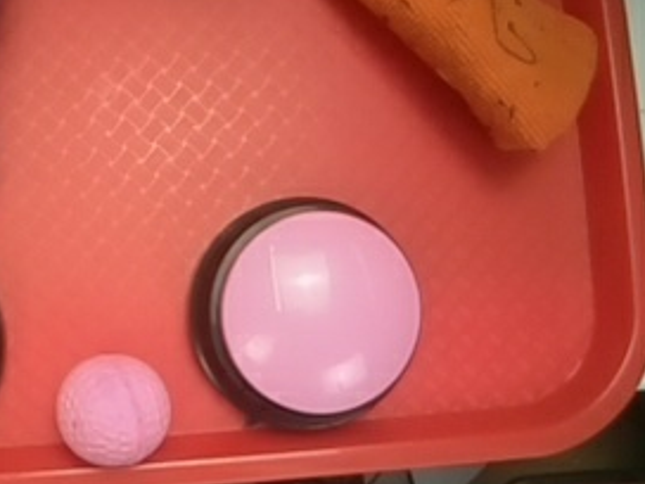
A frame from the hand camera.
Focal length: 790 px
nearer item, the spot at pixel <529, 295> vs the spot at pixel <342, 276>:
the spot at pixel <342, 276>
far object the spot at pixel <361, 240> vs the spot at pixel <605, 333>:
the spot at pixel <605, 333>
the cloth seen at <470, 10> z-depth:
30.2 cm
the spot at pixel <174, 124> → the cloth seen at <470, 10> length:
11.2 cm
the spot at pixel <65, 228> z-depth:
28.6 cm
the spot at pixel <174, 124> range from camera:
30.4 cm
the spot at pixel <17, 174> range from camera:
28.4 cm
